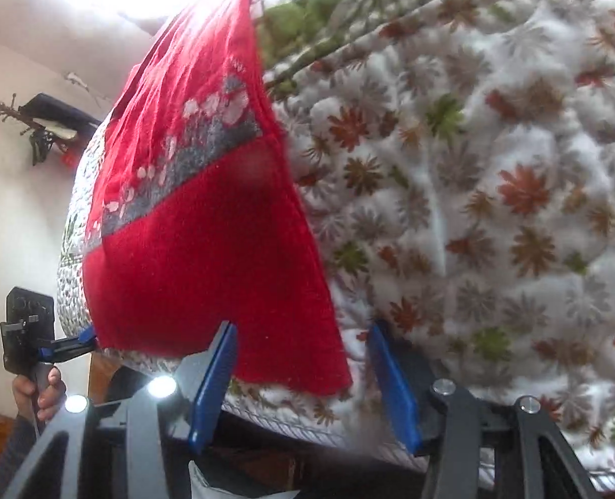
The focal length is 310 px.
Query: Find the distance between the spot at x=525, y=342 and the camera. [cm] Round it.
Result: 7cm
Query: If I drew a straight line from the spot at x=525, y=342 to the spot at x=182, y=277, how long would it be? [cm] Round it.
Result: 16cm
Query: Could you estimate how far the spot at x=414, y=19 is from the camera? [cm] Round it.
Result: 7cm
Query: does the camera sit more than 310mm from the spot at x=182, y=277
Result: no
